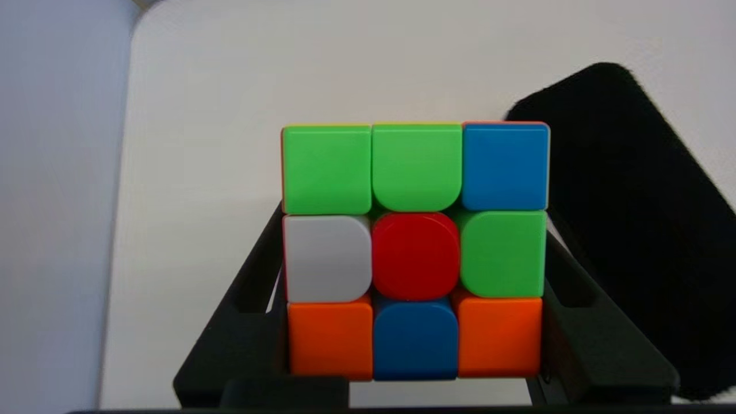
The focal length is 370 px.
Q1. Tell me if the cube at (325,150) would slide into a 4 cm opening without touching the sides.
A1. yes

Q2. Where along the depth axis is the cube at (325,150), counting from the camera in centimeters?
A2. 7.8

